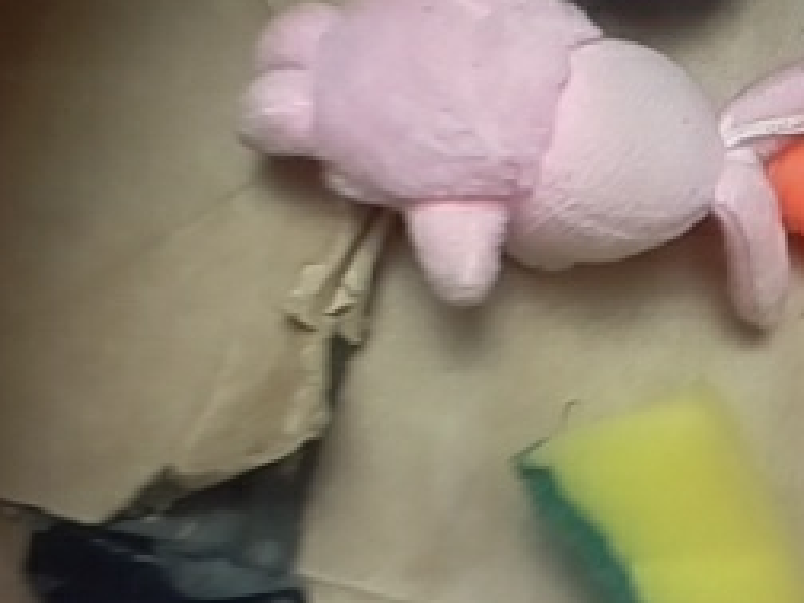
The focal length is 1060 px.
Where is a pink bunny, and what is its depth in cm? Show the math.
Location: (461, 100)
Edges: (254, 84), (772, 196)
Span in the image = √((772 − 254)² + (196 − 84)²) = 530 px
Actual span ≈ 8.2 cm
Depth = focal length × actual span / span in the image = 1060 × 8.2 / 530 = 16.4 cm
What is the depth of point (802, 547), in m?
0.18
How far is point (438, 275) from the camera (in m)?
0.16
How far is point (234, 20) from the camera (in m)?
0.19
